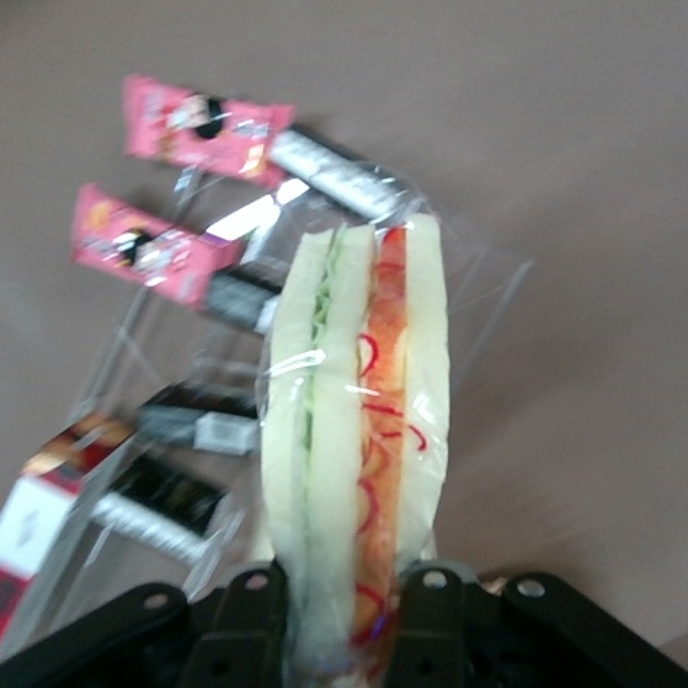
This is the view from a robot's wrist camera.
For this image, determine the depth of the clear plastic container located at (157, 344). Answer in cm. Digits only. 48.5
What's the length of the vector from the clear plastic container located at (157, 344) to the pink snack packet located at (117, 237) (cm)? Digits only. 11.2
